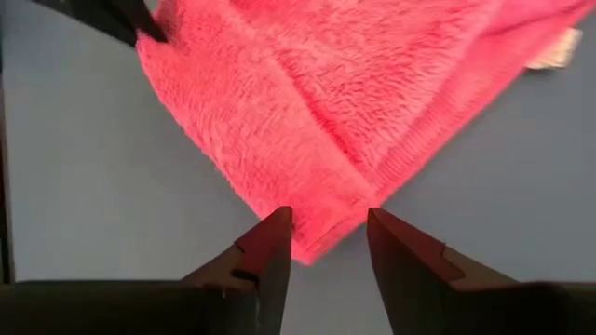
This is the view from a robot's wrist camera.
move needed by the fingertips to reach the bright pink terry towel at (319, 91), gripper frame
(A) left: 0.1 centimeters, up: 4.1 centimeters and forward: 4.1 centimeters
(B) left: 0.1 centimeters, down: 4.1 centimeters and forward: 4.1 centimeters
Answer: (A)
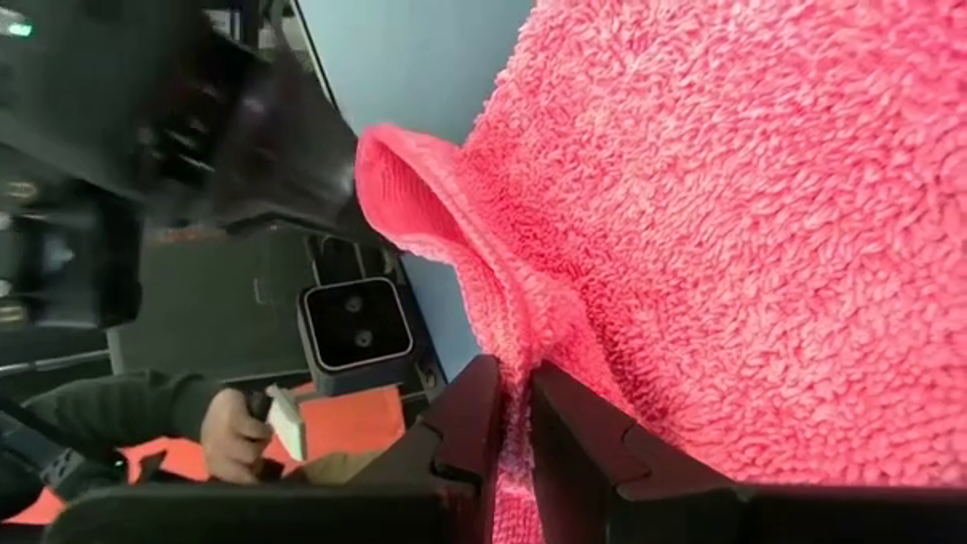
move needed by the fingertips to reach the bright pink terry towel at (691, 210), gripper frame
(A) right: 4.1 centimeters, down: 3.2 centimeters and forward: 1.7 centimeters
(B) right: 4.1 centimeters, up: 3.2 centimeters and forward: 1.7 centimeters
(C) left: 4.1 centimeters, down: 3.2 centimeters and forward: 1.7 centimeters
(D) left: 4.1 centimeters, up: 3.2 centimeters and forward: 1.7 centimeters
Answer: (B)
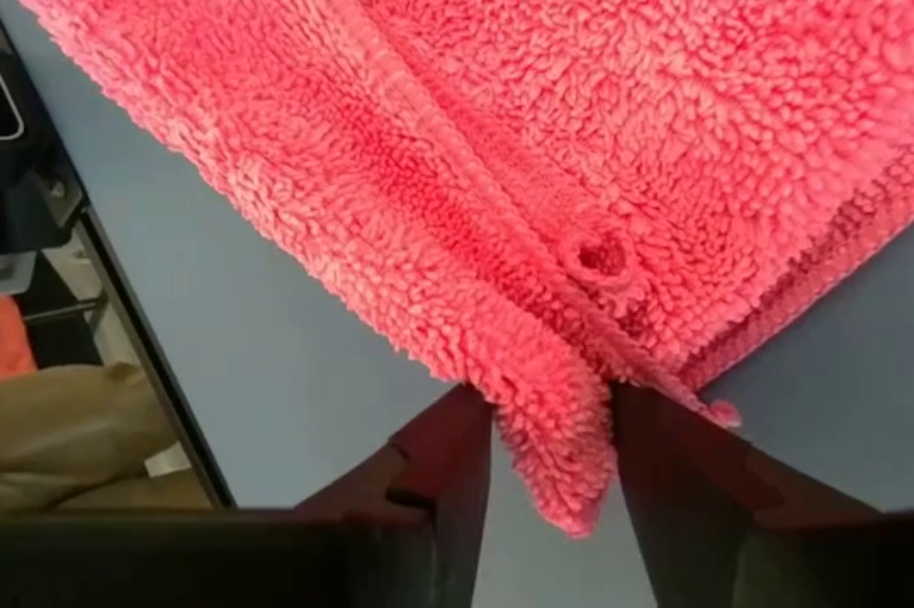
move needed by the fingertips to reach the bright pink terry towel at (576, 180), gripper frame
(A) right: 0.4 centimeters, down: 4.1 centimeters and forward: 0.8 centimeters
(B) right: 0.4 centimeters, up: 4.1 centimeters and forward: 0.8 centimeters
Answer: (B)
